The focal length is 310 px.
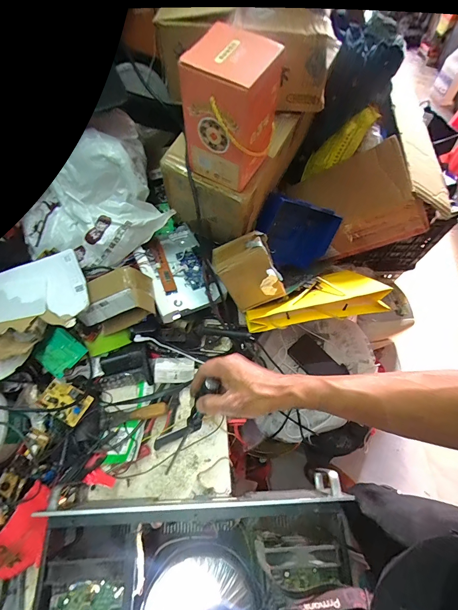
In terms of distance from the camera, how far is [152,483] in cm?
58.1

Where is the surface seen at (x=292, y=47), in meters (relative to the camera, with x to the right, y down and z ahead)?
(0.103, -0.422, 0.507)

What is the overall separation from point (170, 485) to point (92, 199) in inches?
22.33

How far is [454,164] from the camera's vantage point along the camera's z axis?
179.5 cm

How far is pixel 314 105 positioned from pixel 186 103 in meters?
0.30

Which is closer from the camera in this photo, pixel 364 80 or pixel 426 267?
pixel 364 80

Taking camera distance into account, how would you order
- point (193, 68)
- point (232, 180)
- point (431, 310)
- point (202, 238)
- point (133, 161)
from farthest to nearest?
point (431, 310) > point (202, 238) > point (133, 161) > point (232, 180) > point (193, 68)

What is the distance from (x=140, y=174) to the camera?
616mm

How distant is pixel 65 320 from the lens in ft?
1.69

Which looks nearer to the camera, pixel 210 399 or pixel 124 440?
pixel 210 399

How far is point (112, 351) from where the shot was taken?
622 mm

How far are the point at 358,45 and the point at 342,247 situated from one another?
49.0 cm

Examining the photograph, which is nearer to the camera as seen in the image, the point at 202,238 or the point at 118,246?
the point at 118,246

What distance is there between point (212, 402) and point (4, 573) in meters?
0.45

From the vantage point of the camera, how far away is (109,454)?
1.947ft

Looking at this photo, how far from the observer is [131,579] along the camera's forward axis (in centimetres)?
43.6

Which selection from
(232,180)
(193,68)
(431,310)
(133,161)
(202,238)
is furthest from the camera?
(431,310)

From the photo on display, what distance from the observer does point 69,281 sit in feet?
1.79

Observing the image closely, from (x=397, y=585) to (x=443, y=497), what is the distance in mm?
969

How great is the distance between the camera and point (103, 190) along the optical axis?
602mm

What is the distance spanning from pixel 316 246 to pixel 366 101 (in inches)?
15.45

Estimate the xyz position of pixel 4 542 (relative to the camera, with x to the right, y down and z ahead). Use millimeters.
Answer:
(-346, 367, 478)

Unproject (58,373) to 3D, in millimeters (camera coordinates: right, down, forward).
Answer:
(-310, 125, 562)
